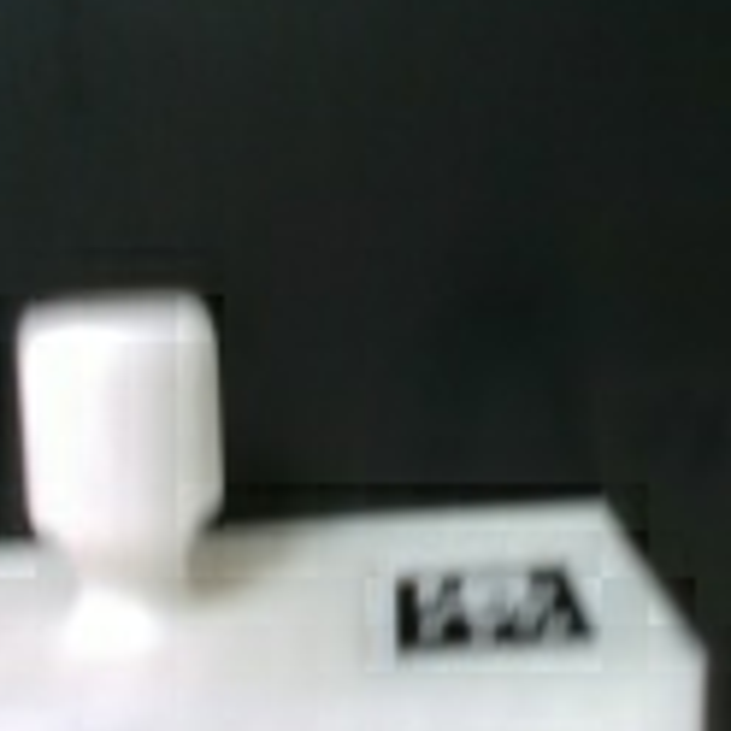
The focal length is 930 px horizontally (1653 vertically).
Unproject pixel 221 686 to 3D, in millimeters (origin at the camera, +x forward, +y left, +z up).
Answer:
(86, 13, -16)

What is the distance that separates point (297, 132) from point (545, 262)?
0.106 feet

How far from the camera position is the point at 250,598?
0.103m

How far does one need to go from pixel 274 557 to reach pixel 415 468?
20 millimetres

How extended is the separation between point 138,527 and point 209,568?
0.75 inches

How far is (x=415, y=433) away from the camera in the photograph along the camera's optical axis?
0.121m

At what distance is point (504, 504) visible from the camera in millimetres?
121

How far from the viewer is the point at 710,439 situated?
0.392 ft

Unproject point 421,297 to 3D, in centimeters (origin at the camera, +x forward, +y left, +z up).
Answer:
(11.9, -0.7, 0.5)

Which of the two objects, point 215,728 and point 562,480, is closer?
point 215,728

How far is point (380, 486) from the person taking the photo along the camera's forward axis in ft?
0.400

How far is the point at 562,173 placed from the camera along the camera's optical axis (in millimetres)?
117

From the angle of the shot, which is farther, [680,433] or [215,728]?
[680,433]

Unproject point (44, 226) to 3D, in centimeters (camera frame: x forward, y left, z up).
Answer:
(12.0, 3.9, 0.9)

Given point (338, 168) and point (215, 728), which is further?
point (338, 168)

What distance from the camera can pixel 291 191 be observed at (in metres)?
0.119

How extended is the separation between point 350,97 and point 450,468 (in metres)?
0.029

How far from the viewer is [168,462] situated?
0.095 meters

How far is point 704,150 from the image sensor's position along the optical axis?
116mm

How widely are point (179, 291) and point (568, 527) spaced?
5.2 cm
